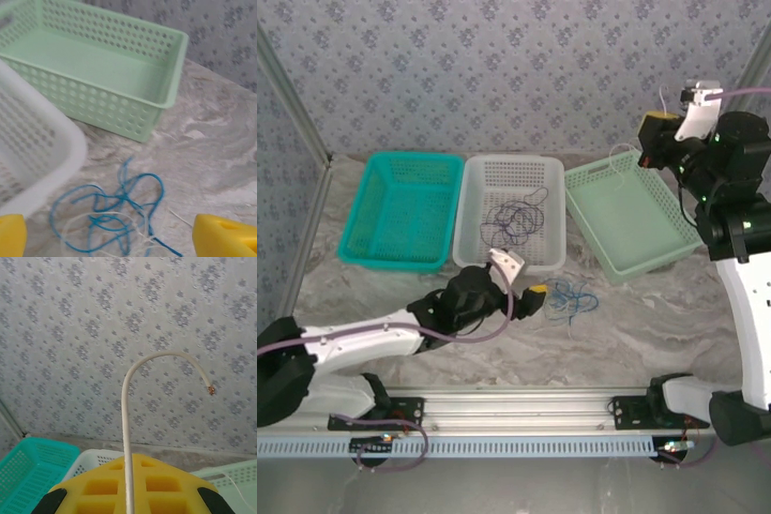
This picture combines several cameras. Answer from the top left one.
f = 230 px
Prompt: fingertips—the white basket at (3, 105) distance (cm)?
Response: 21.2 cm

